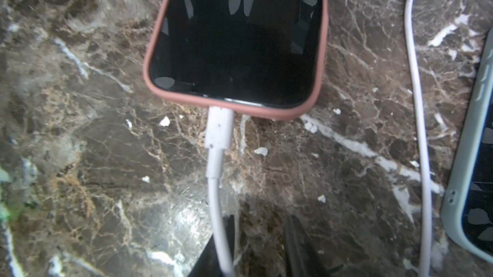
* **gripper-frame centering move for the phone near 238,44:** left: 1 cm; up: 8 cm
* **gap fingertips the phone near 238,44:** 8 cm
